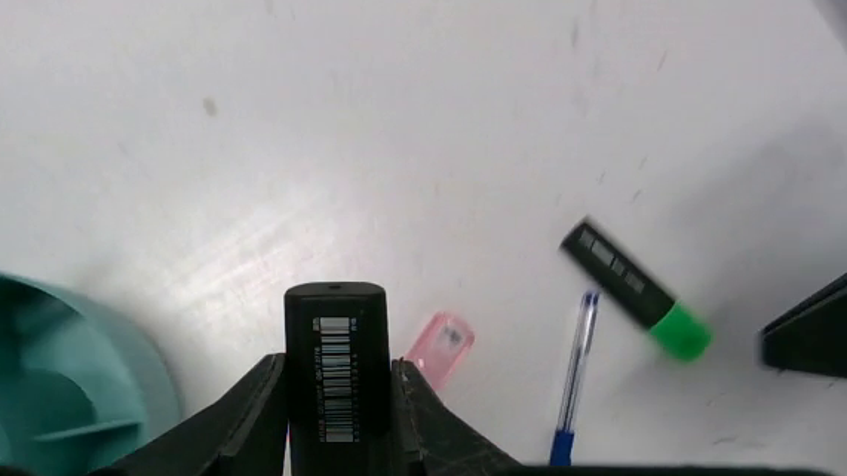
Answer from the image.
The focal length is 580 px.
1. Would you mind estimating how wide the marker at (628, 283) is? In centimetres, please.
2.4 centimetres
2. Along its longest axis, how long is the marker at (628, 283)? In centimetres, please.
Roughly 10.7 centimetres.
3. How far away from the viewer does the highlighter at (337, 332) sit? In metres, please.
The depth is 0.132 metres.
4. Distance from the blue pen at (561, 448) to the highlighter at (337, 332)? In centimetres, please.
It's about 25.5 centimetres.
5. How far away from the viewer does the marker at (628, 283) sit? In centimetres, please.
Approximately 34.6 centimetres.
